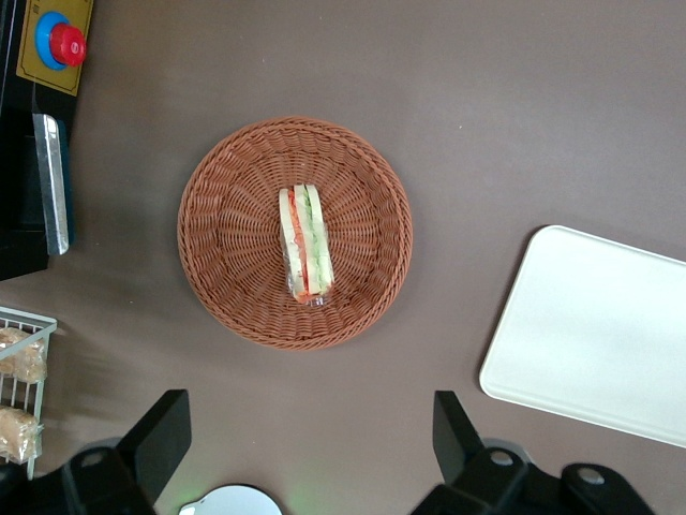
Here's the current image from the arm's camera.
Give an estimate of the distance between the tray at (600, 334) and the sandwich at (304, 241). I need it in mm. 448 millimetres
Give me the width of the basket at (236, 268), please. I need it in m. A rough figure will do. 0.29 metres
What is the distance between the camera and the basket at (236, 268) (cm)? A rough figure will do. 57 centimetres
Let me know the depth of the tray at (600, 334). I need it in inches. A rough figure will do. 23 inches
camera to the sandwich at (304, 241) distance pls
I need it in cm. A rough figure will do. 49 centimetres
